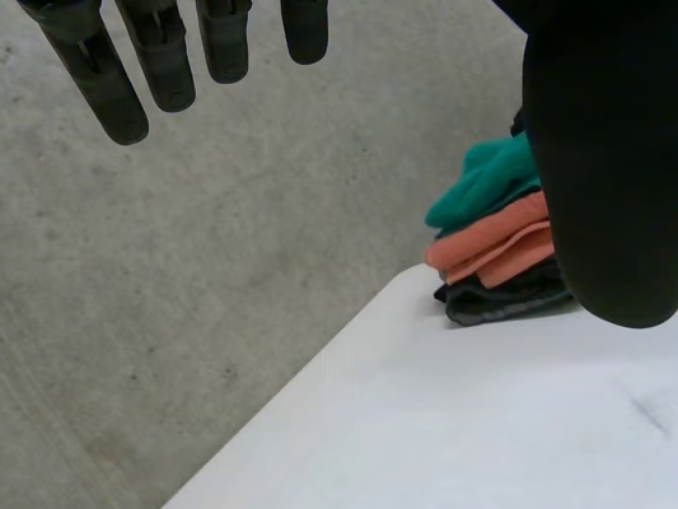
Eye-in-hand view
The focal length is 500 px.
- Does the spot at pixel x=31, y=136 lie farther from the camera than the spot at pixel x=604, y=444?
(a) Yes
(b) No
- (a)
- How much distance lies between the spot at pixel x=31, y=136 and the spot at pixel x=295, y=354, point to point?
(a) 72 cm
(b) 48 cm
- (b)
- Tell me the distance from the viewpoint to the spot at pixel x=436, y=195.
(a) 115 cm
(b) 57 cm
(c) 28 cm
- (a)
- Roughly how far is the spot at pixel x=436, y=195 from the spot at pixel x=672, y=419 in the actual scene?
(a) 151 cm
(b) 83 cm
- (b)
- what's the gap in depth from the spot at pixel x=672, y=419 to the spot at pixel x=13, y=112
(a) 21 cm
(b) 13 cm
- (a)
- What's the depth to the spot at pixel x=295, y=354?
(a) 80 cm
(b) 41 cm
- (a)
- What's the camera depth reading for the spot at pixel x=248, y=185?
(a) 80 cm
(b) 56 cm
- (a)
